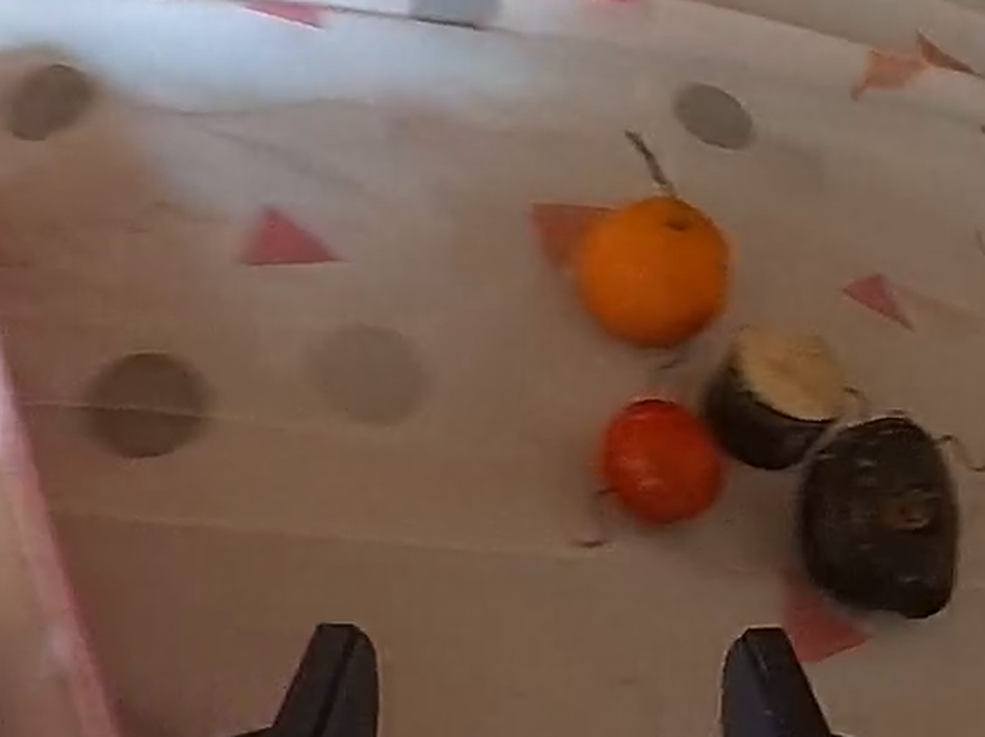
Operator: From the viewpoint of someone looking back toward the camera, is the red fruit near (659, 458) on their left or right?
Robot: left
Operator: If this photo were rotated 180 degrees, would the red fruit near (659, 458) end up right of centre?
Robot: no
